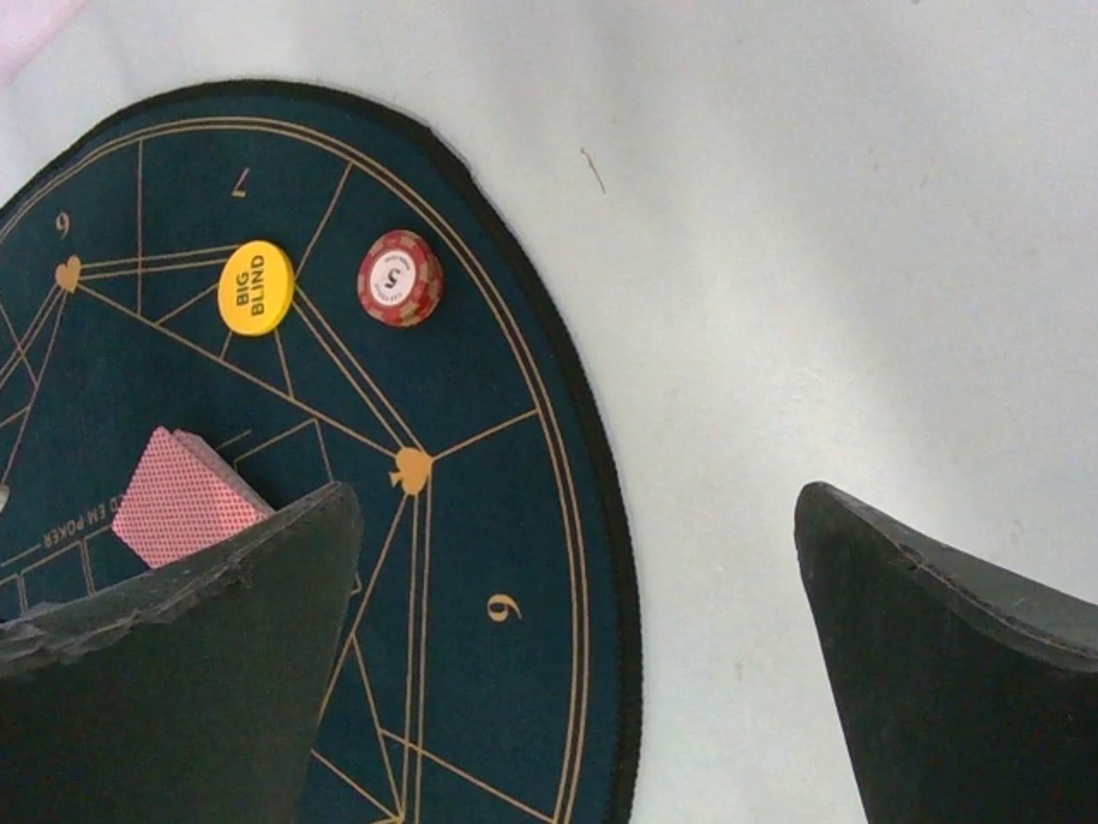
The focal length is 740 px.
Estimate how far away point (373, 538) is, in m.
0.348
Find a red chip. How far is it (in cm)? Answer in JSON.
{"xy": [402, 278], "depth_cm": 34.0}
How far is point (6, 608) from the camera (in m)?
0.455
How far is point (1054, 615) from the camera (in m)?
0.081
